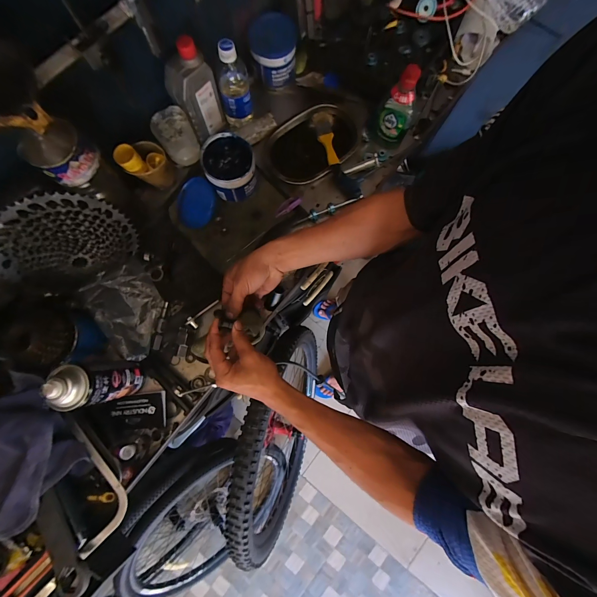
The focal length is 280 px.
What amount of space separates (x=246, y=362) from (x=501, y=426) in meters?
0.303

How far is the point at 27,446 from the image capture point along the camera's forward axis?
1.298 ft

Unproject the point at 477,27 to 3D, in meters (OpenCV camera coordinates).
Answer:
(0.400, -0.605, 0.620)

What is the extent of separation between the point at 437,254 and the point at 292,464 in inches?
46.54

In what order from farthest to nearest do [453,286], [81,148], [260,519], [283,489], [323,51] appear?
[260,519] → [283,489] → [323,51] → [81,148] → [453,286]

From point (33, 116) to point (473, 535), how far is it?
0.593 metres

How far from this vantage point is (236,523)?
641mm

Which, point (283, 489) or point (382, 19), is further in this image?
point (283, 489)

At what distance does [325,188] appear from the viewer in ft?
2.018

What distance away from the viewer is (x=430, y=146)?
1.017 meters

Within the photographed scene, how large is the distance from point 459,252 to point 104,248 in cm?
56.4

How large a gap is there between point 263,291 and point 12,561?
540mm

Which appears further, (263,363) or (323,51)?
(323,51)

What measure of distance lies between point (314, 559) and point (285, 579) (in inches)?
6.21

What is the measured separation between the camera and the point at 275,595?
4.033ft

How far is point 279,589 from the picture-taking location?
1241mm

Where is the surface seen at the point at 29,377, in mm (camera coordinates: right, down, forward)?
(-421, 124, 434)

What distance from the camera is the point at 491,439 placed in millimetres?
196

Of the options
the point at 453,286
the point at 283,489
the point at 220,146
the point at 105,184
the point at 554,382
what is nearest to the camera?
the point at 554,382

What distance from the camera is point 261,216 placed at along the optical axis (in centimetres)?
59.9

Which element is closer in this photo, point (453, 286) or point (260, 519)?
point (453, 286)

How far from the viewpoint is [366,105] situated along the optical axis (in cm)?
64.4

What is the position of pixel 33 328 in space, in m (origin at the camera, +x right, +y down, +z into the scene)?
(-0.418, 0.047, 0.438)
